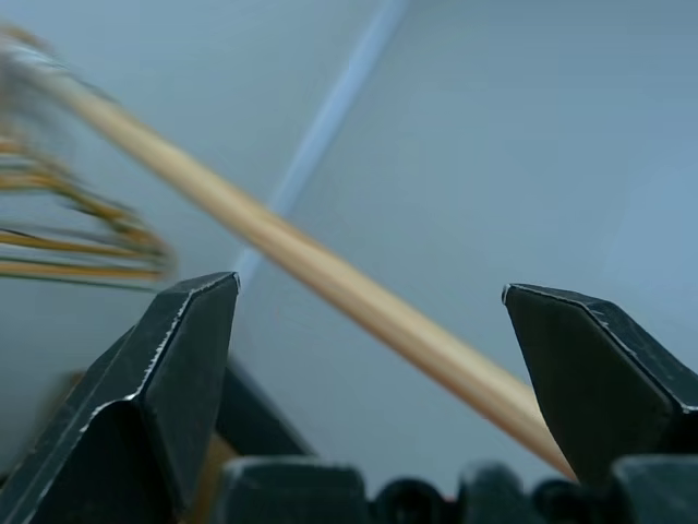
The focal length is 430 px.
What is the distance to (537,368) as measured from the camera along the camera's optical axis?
0.09 metres

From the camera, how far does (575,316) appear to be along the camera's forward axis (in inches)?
3.06

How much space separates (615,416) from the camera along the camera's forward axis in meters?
0.07

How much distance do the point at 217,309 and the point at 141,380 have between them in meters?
0.03

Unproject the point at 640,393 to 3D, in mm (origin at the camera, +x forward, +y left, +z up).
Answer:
(63, -44, -20)

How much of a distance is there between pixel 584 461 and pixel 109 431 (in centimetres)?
7.8

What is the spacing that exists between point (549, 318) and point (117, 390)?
0.08m

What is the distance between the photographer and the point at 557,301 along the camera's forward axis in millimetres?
84

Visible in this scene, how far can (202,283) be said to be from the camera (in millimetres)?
86

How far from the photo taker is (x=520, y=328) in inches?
3.90

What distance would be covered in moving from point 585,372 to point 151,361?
0.07 m

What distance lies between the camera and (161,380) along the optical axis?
0.06m

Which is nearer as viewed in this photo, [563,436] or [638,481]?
[638,481]

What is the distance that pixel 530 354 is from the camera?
0.10 meters

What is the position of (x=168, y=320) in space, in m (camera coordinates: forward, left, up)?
(0.071, 0.028, -0.010)

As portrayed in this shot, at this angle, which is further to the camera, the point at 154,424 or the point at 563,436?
the point at 563,436

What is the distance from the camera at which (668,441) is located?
60mm

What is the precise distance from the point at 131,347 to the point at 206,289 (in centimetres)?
1.9

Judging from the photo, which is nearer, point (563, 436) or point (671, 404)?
point (671, 404)

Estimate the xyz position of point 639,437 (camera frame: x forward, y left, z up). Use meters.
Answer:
(0.064, -0.045, -0.027)
